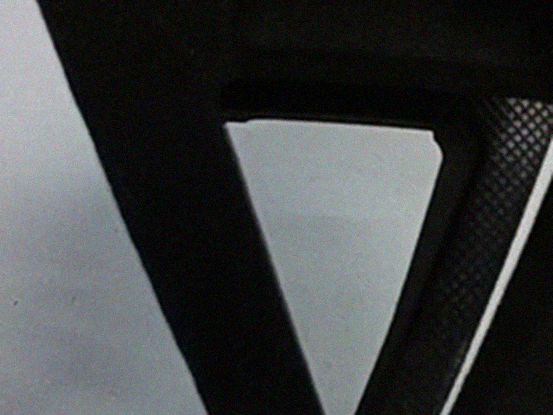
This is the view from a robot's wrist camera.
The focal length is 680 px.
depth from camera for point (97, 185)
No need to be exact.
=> 264 millimetres
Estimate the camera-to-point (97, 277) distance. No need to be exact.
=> 228 millimetres
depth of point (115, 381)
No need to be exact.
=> 195 millimetres
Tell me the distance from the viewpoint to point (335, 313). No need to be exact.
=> 188 millimetres
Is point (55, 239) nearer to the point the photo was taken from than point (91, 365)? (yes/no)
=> no
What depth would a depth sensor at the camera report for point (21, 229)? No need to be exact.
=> 261 millimetres
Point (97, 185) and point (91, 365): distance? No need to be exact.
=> 85 millimetres
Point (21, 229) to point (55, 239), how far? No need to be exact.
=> 22 millimetres
